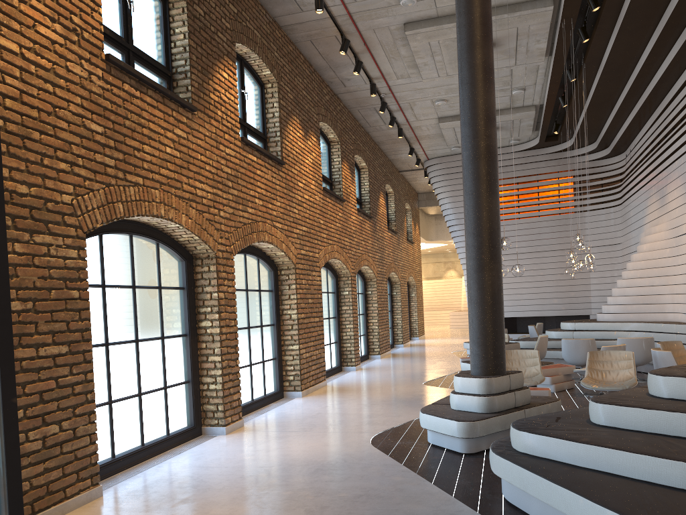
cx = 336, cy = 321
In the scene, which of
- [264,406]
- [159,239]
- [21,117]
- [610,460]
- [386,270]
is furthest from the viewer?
[386,270]

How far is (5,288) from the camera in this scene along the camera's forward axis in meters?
2.73

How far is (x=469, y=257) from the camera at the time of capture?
630 centimetres

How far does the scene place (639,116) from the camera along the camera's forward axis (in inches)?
517

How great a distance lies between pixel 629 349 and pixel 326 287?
6111 millimetres

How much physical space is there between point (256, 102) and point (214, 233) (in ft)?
10.7

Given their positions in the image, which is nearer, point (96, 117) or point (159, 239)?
point (96, 117)

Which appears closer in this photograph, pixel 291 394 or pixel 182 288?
pixel 182 288

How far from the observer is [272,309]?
9.90 metres

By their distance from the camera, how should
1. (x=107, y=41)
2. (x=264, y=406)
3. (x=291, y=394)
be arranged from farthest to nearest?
1. (x=291, y=394)
2. (x=264, y=406)
3. (x=107, y=41)

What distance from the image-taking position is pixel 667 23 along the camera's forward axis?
9.02 m

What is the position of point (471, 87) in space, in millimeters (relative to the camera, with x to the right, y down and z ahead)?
(1414, -2445, 6178)

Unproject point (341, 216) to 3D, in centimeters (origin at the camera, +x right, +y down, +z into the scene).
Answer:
(11, -230, 1302)

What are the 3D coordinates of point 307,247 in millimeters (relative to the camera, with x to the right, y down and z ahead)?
(-510, -1326, 10640)

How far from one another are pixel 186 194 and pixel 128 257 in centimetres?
101

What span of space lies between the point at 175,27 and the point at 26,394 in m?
4.69

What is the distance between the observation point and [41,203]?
4496 millimetres

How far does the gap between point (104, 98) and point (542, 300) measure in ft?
50.4

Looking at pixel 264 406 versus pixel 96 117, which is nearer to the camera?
pixel 96 117

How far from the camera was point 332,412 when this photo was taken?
8447mm

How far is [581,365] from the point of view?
1027 cm

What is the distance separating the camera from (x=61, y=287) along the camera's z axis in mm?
4674

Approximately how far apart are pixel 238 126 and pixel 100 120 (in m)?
3.02
